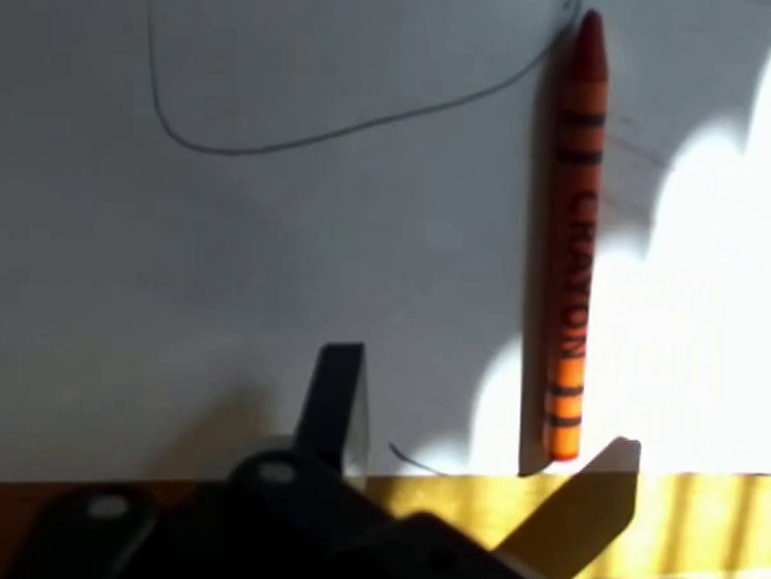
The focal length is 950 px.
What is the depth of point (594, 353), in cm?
18.2
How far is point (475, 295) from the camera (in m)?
0.172
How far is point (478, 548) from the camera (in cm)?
9.3
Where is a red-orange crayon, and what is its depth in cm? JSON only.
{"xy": [576, 251], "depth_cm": 16.8}
